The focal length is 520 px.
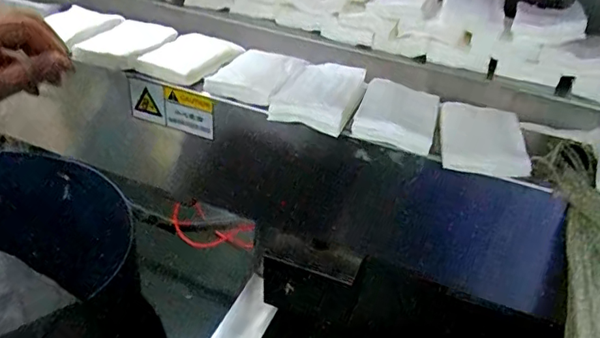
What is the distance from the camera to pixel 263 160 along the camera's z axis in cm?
53.8

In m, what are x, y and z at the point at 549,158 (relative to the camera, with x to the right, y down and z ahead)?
(0.218, -0.009, 0.455)

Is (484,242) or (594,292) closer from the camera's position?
(594,292)

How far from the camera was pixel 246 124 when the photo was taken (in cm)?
52.1

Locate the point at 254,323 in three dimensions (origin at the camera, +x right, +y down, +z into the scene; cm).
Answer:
(-11.0, 36.8, 124.3)

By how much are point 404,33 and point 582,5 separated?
198mm

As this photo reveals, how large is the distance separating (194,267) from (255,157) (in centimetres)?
101.8

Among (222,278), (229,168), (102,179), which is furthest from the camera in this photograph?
(222,278)

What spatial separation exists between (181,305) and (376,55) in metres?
1.104

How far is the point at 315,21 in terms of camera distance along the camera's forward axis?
689 millimetres

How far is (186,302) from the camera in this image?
1503 millimetres

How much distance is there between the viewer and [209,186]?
0.608m

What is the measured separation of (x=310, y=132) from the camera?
487 millimetres

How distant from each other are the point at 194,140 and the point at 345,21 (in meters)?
0.249

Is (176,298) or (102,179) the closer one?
(102,179)

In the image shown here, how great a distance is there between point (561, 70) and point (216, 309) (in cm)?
115.1

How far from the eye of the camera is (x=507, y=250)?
499 mm

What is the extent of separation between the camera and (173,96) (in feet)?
1.807

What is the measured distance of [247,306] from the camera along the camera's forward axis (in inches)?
48.72

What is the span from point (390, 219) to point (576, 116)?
0.270 metres

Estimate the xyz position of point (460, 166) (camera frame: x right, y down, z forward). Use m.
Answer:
(0.137, -0.002, 0.445)

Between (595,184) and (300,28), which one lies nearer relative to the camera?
(595,184)

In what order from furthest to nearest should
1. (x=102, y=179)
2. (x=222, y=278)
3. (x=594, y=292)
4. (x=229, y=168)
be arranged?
(x=222, y=278) → (x=102, y=179) → (x=229, y=168) → (x=594, y=292)
